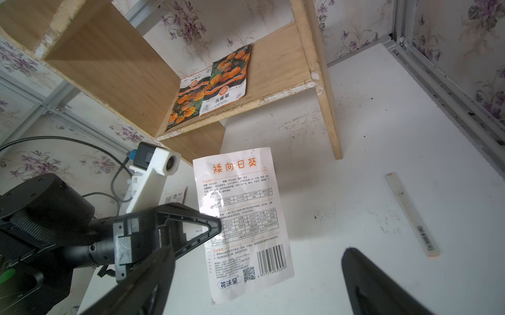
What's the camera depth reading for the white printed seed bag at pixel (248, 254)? Depth: 22.6 centimeters.
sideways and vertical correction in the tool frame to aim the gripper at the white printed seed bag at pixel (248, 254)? Go 0.9 centimeters left and 11.8 centimeters down.
